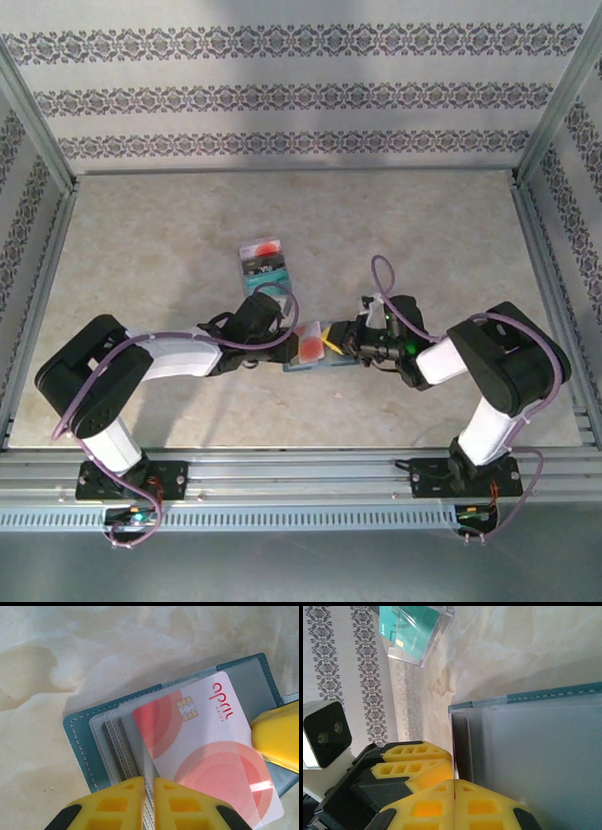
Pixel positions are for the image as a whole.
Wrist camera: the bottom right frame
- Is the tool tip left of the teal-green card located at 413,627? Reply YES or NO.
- NO
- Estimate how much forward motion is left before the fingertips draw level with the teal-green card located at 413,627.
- ~128 mm
